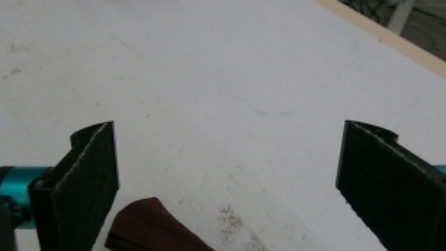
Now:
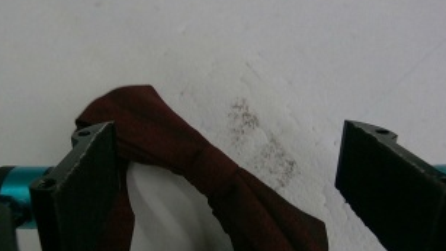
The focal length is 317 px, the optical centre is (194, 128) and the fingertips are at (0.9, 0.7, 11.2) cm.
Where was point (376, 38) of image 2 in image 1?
[326, 150]
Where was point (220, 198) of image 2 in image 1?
out of view
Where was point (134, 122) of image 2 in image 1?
[150, 232]
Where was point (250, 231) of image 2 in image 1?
out of view
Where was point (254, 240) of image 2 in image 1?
out of view
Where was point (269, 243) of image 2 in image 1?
out of view
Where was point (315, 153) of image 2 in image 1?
[289, 247]
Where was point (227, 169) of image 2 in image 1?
out of view
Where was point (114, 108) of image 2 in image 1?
[133, 221]
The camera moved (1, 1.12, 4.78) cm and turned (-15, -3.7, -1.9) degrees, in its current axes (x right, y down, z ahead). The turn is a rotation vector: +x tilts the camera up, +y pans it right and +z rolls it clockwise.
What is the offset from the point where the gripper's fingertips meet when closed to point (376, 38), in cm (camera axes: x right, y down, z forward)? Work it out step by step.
In image 1: (326, 150)
Lens distortion: small, but there's too little parallax to triangulate reliably
Estimated depth ≈ 19.7 cm
Right of the camera = (x - centre x) × depth / focal length = (376 - 194) × 19.7 / 317 = 11.3 cm
Down from the camera = (y - centre y) × depth / focal length = (38 - 128) × 19.7 / 317 = -5.6 cm
Offset = (right, down, depth) - fingertips = (11.3, -5.6, 19.7) - (0.9, 0.7, 11.2) = (10.4, -6.3, 8.5) cm
If I closed now, would that point be between the fingertips? no
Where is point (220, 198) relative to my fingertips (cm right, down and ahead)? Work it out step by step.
In image 1: out of view, so can't triangulate
Estimated depth ≈ 11.9 cm
Right of the camera = (x - centre x) × depth / focal length = (220 - 194) × 11.9 / 317 = 1.0 cm
Down from the camera = (y - centre y) × depth / focal length = (198 - 128) × 11.9 / 317 = 2.6 cm
Offset = (right, down, depth) - fingertips = (1.0, 2.6, 11.9) - (0.9, 0.7, 11.2) = (0.1, 1.9, 0.7) cm
If I closed now, would that point be between the fingertips? no
